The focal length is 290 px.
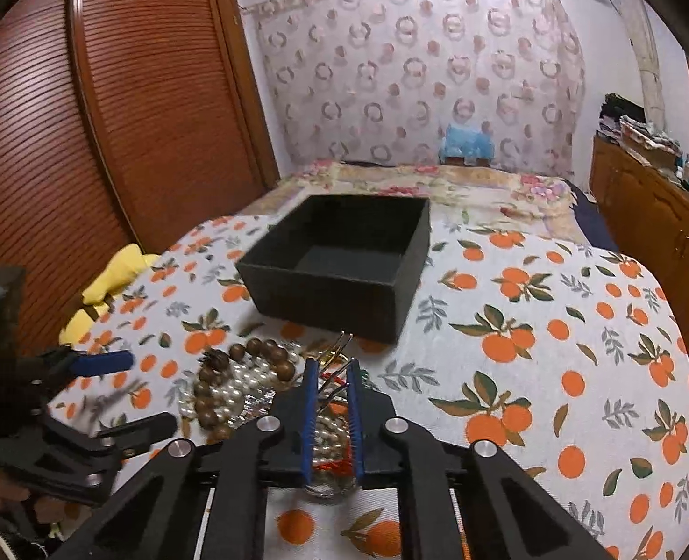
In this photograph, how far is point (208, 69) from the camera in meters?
0.88

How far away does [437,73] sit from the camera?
4.837 ft

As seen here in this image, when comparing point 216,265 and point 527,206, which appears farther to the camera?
point 527,206

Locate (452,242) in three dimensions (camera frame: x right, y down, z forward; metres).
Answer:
(0.113, -0.040, 0.285)

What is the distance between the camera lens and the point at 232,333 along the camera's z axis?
23.5cm

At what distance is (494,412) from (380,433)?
11.4 cm

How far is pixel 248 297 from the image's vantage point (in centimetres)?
27.0

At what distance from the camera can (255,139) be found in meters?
1.26

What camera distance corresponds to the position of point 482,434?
5.33 inches

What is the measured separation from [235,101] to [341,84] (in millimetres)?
993

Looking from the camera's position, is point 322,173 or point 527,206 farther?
point 322,173

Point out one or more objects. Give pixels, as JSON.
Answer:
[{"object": "box", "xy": [343, 273]}]

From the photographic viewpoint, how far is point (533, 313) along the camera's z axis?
19.4 cm

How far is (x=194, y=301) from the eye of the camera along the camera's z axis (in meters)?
0.28

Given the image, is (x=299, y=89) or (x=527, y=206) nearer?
(x=527, y=206)

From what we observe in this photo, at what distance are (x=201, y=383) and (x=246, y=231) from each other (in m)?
0.26

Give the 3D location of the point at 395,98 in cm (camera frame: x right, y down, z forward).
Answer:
(36.1, -125.7, 168.4)

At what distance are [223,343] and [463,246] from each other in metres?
0.25
